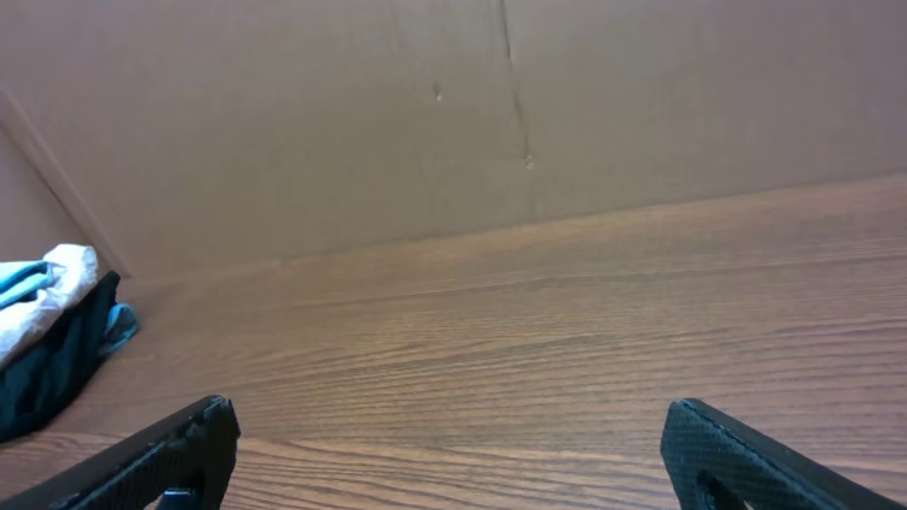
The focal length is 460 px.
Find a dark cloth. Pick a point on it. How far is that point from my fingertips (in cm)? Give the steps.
Where the fingertips would meet: pixel (448, 421), depth ≈ 9.5 cm
Dark cloth: pixel (46, 376), depth ≈ 51.2 cm
Forward = object depth - fingertip depth = 51.2 - 9.5 = 41.7 cm
Right of the fingertips ≈ -45.4 cm
Down from the fingertips ≈ 10.4 cm
Distance = √(forward² + right² + down²) = √(41.7² + (-45.4)² + 10.4²) = 62.5 cm
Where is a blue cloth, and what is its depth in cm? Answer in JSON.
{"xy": [26, 276], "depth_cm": 56.1}
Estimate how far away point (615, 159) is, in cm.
57.3
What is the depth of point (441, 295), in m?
0.526
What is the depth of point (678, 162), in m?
0.556
